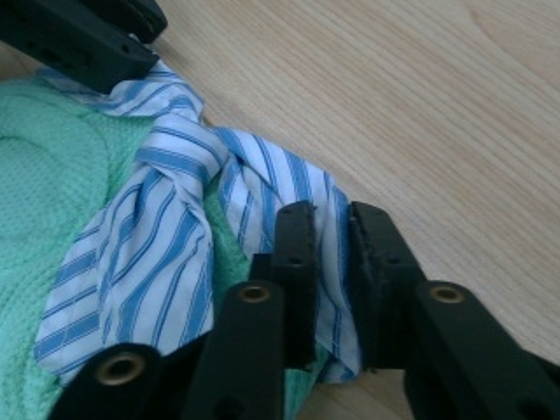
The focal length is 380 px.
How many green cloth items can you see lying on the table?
There is one green cloth item on the table.
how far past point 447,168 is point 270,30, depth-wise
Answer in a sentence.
Point 270,30 is 2.9 centimetres farther back.
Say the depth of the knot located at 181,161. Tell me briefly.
9.1 centimetres, roughly.
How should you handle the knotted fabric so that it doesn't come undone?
Grip it gently and avoid pulling hard on its loose ends.
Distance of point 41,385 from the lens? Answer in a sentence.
Its depth is about 10.2 centimetres.
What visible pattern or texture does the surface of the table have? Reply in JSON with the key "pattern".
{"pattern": "wood grain"}
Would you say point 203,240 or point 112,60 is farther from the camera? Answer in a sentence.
The farther one is point 112,60.
